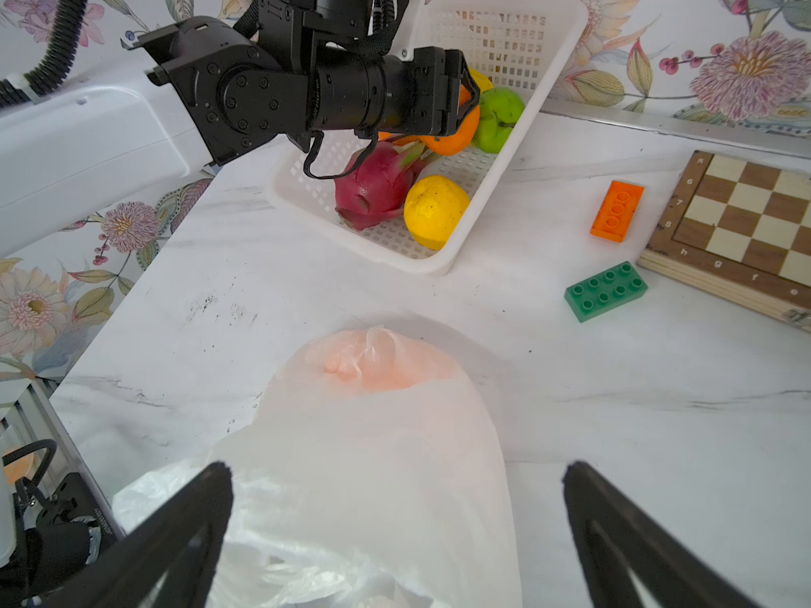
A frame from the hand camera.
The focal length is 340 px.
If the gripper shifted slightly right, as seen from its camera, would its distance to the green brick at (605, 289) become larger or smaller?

Smaller

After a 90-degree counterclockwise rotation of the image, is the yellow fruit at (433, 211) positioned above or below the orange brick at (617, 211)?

Below

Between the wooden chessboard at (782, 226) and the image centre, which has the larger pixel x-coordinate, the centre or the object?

The object

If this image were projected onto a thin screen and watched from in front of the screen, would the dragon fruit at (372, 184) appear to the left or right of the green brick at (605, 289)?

Left

